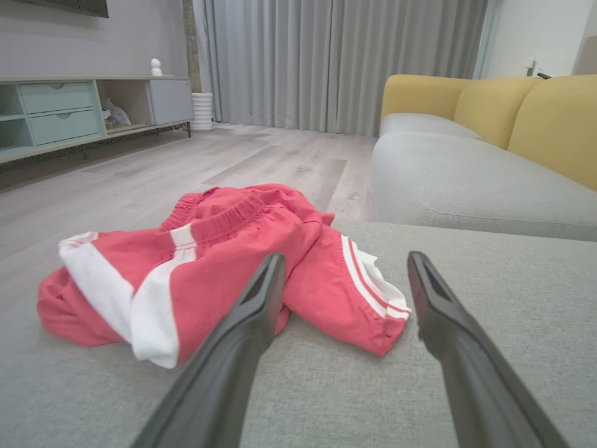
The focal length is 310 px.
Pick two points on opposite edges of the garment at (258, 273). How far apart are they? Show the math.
Real size ≈ 26.5 cm
Edges: (39, 286), (377, 267)
Apparent size = √((377 − 39)² + (286 − 267)²) = 339 px
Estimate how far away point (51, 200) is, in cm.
132.5
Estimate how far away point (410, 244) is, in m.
0.373
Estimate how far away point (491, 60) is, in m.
2.733
